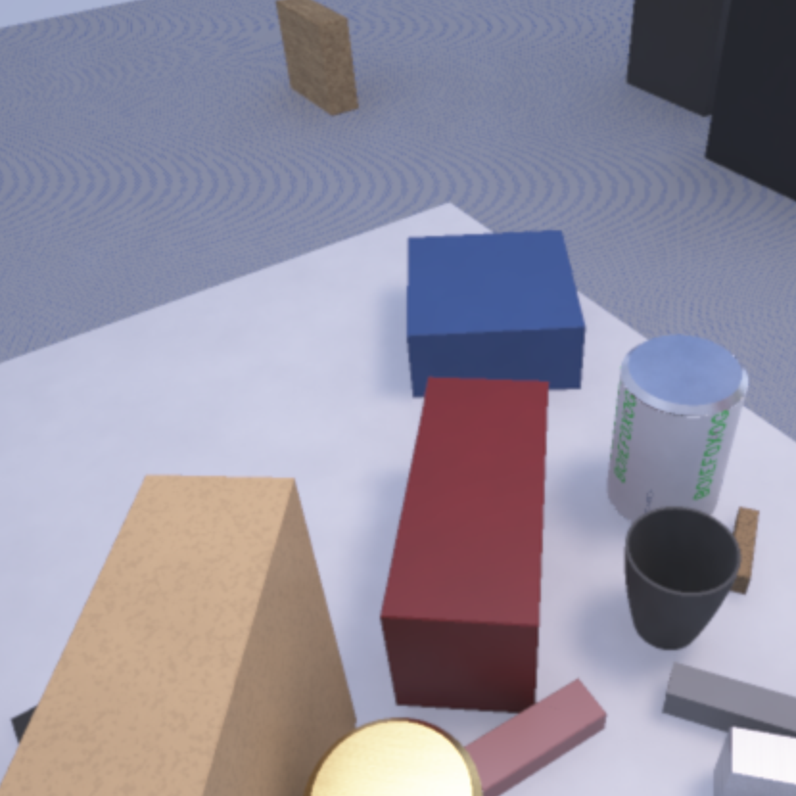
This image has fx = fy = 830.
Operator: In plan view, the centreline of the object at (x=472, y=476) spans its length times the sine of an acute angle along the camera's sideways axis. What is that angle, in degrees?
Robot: 13°
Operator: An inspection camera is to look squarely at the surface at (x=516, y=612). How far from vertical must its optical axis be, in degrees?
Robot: 1°
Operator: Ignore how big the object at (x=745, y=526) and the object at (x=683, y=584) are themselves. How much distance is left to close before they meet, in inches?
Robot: 0.8in
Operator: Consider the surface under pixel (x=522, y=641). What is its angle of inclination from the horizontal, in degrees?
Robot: 90°
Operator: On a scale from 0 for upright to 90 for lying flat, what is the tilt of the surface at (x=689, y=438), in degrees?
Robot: 0°
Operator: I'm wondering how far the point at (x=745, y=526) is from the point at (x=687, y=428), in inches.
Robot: 3.6in
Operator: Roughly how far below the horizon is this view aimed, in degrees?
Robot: 40°
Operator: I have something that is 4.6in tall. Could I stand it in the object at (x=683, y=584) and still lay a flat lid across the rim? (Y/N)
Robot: N
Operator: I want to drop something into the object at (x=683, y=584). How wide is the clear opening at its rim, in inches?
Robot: 2.3in
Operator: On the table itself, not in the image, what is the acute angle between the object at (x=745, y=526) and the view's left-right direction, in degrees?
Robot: 67°
